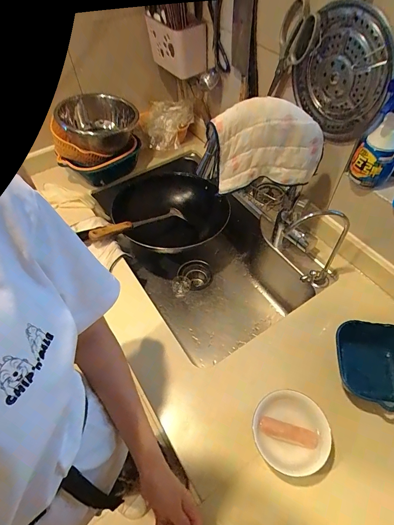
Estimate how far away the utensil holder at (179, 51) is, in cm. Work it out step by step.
Edge pixels: (145, 14), (206, 70)
Real size ~ 23.7 cm
Size in pixels = sqrt((206 - 145)**2 + (70 - 14)**2) = 83 px
Focal length ~ 300 px
Distance = focal length * real size / size in pixels = 300 * 23.7 / 83 = 85.7 cm
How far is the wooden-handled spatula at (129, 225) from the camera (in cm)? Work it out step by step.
Edge pixels: (87, 235), (182, 213)
Real size ~ 27.6 cm
Size in pixels = sqrt((182 - 87)**2 + (235 - 213)**2) = 98 px
Distance = focal length * real size / size in pixels = 300 * 27.6 / 98 = 84.5 cm
